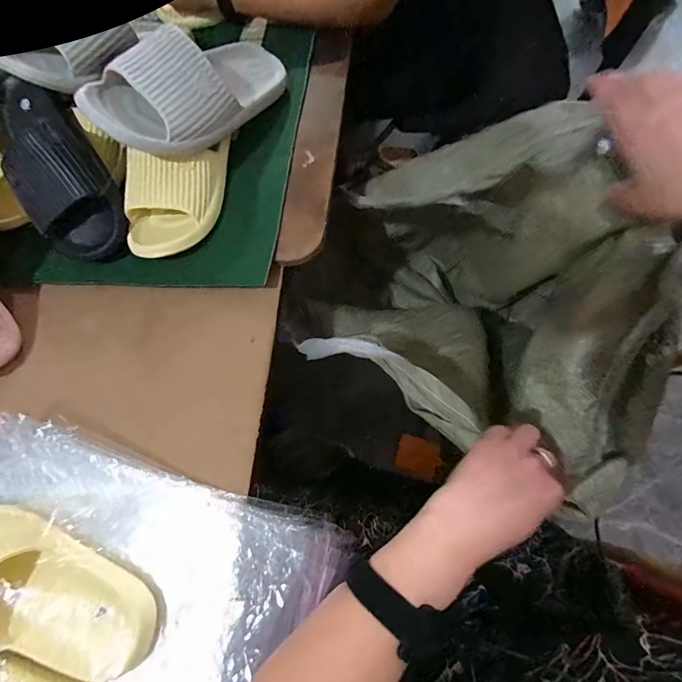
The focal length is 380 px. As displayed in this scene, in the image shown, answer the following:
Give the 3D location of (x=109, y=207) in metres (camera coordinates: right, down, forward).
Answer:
(-0.280, -0.162, 0.461)

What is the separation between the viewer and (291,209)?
0.484 metres

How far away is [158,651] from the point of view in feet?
1.084

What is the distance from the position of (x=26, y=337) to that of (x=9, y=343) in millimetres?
20

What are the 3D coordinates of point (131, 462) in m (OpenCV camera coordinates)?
(-0.215, 0.125, 0.390)

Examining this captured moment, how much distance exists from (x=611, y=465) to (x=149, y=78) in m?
0.597

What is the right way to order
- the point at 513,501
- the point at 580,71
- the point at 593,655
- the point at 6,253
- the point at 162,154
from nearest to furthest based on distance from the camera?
1. the point at 593,655
2. the point at 513,501
3. the point at 162,154
4. the point at 6,253
5. the point at 580,71

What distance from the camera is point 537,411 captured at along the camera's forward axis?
41.8 cm

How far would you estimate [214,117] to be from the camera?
45.2 centimetres

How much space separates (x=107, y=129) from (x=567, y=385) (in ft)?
1.810

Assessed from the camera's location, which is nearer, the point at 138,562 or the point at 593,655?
the point at 593,655

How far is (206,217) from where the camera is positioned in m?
0.471

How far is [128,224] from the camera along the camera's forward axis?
0.474m

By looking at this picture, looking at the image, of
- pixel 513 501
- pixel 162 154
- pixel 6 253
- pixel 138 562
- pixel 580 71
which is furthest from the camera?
pixel 580 71

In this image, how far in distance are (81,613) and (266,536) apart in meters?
0.161

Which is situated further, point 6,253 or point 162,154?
point 6,253

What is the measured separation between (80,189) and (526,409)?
57.4 cm

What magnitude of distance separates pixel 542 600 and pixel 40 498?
0.510 metres

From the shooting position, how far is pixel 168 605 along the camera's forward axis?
34.9cm

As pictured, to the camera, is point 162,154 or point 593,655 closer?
point 593,655

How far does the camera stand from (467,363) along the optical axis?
501 mm

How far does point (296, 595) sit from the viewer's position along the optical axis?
35.3 cm

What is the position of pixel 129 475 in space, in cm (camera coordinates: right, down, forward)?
(-21.4, 13.6, 38.4)
